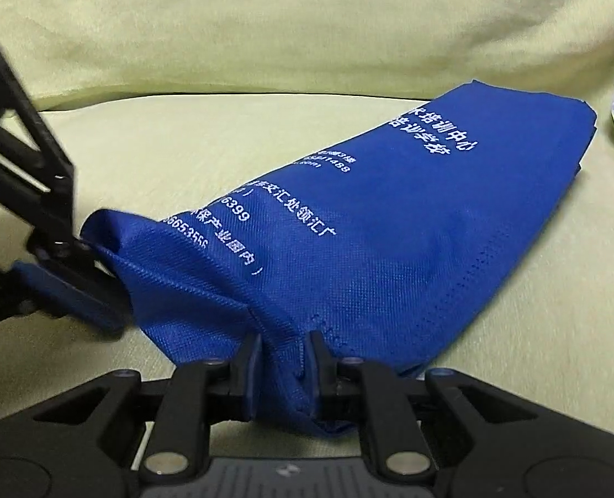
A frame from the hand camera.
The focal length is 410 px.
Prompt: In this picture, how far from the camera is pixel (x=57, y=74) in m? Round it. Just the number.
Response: 0.58

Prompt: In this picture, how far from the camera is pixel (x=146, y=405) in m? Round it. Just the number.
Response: 0.08

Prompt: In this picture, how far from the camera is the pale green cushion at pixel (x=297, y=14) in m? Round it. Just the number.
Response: 0.48

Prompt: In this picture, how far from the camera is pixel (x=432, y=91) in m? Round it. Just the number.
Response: 0.52

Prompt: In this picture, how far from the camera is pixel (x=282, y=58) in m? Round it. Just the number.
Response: 0.52

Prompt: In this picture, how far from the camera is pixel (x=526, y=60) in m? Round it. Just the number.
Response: 0.47

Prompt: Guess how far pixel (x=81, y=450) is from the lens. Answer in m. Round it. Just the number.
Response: 0.05

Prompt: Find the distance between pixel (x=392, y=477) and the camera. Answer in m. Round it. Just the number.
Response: 0.05

